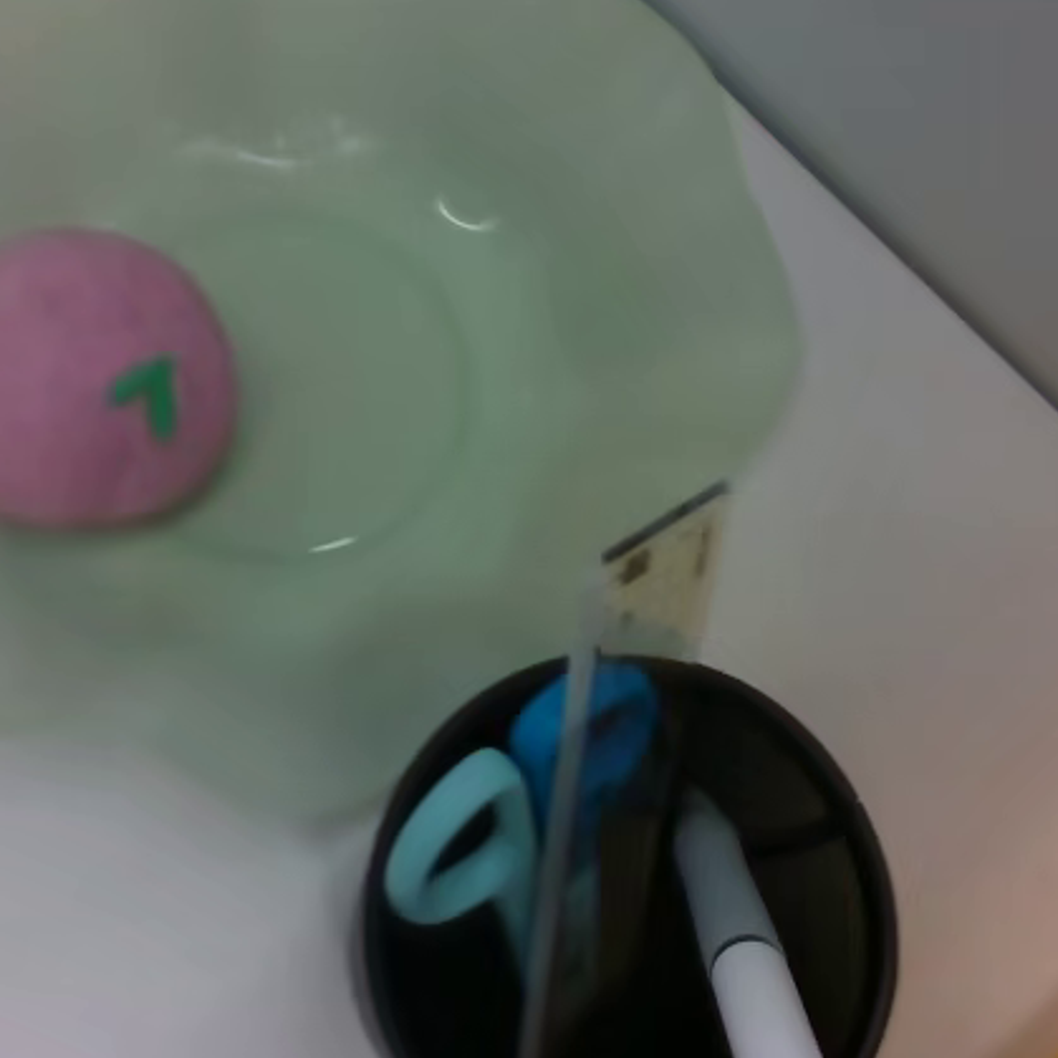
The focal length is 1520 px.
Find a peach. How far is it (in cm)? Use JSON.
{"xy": [74, 377], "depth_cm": 30.5}
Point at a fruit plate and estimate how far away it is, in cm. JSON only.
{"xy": [465, 94], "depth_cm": 36.9}
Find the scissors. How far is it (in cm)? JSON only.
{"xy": [516, 789], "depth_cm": 23.5}
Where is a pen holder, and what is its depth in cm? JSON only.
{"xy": [819, 826], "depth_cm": 24.6}
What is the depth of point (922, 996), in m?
0.336
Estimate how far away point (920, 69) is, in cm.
35.2
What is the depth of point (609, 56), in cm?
35.1
